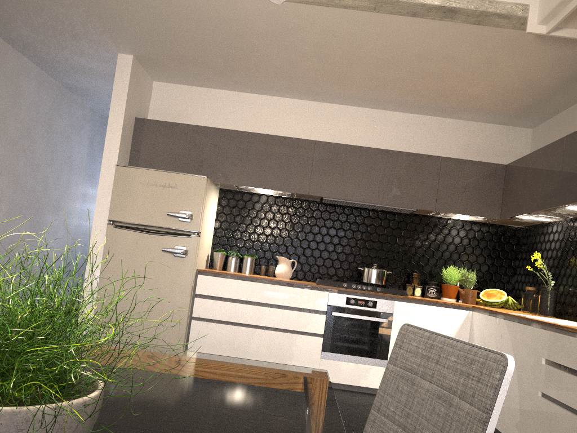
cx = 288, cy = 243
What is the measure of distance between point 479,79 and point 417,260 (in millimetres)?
1798

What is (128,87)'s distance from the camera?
14.8 feet

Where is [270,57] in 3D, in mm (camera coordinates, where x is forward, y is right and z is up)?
(4177, -149, 1558)

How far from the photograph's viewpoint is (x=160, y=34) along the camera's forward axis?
158 inches

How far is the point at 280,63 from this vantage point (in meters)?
4.28

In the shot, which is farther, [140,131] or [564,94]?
[140,131]

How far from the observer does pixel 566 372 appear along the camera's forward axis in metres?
2.82

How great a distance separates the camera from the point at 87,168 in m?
6.67

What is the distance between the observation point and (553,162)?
150 inches

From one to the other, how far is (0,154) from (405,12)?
12.7 feet

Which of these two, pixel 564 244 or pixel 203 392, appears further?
pixel 564 244

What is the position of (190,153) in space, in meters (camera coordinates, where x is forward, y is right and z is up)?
(4.76, -0.93, 0.87)

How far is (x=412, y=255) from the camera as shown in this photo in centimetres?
503

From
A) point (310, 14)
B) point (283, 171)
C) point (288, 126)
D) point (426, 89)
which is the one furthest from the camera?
point (288, 126)

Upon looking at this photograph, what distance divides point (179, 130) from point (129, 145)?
49 cm

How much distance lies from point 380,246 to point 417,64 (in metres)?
1.81

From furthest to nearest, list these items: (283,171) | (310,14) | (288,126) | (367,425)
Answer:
(288,126)
(283,171)
(310,14)
(367,425)

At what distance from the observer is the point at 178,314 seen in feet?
14.2

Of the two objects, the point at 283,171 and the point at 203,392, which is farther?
the point at 283,171

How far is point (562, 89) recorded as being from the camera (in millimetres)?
4035

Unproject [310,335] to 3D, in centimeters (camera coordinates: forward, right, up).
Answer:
(443, 20, -81)

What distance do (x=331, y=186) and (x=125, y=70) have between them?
215 cm

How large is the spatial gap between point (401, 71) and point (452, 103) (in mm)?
824
